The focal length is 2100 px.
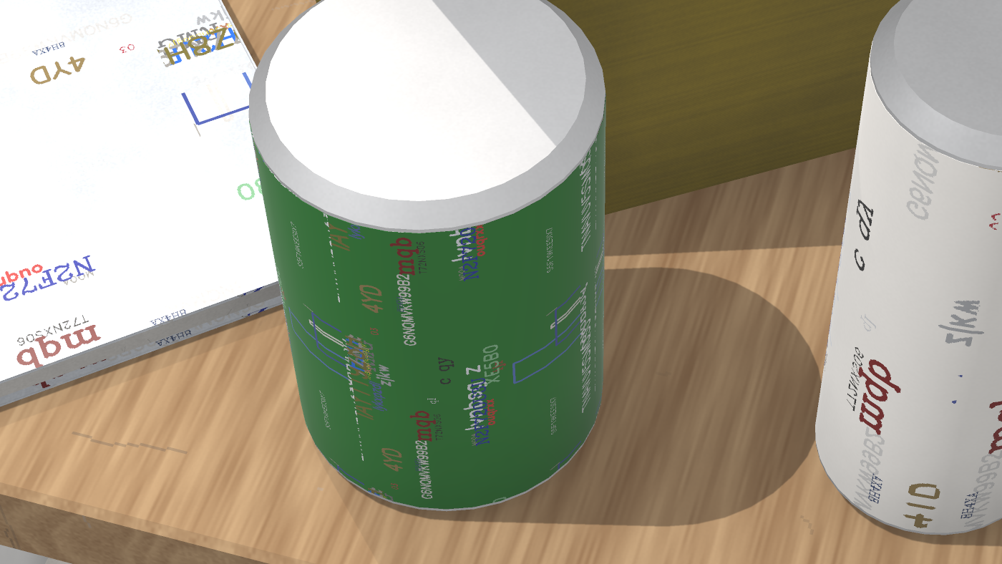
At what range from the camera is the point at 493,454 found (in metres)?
0.475

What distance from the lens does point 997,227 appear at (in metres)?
0.397

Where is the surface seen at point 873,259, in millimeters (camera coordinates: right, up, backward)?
(76, 5, -425)

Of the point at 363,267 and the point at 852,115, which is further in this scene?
the point at 852,115

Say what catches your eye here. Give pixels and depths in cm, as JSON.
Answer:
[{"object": "can", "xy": [438, 239], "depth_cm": 41.4}]

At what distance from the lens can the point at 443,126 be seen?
423mm

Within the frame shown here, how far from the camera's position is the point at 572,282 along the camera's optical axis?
447mm

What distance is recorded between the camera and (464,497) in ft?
1.596

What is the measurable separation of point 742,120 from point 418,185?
0.151m

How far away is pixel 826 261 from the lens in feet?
1.768

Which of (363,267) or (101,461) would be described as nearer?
(363,267)

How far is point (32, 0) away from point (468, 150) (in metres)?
0.225

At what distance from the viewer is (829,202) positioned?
55.1 centimetres

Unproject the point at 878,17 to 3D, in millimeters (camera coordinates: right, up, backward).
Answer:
(95, 66, -526)

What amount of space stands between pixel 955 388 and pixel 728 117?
12.4 centimetres

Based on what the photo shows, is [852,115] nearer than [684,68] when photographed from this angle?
No

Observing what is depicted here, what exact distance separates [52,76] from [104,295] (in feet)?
0.266

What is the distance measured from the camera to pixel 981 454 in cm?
45.7
